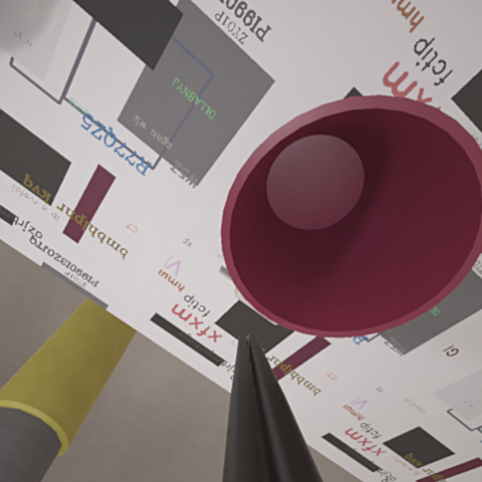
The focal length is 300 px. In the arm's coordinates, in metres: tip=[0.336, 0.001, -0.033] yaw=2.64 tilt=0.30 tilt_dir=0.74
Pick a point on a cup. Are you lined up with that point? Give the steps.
Cup: pixel (358, 216)
Where the gripper would land: (251, 301)
Gap right in the image ≈ 0.051 m
Gap up in the image ≈ 0.047 m
Image right, in the arm's axes = (cos(yaw), sin(yaw)) = (cos(2.64), sin(2.64)) = (-0.877, 0.481)
Image up, in the arm's axes = (-sin(yaw), cos(yaw)) = (-0.481, -0.877)
Move = gap right × image right + gap up × image up = 0.051 × (-0.877, 0.481) + 0.047 × (-0.481, -0.877) = (-0.067, -0.017) m
Target = tip + move = (0.336, 0.001) + (-0.067, -0.017) = (0.269, -0.016) m
Length of the move = √((-0.067)² + (-0.017)²) = 0.069 m
Lined up (within 0.02 m)? 0.069 ≥ 0.02, so no
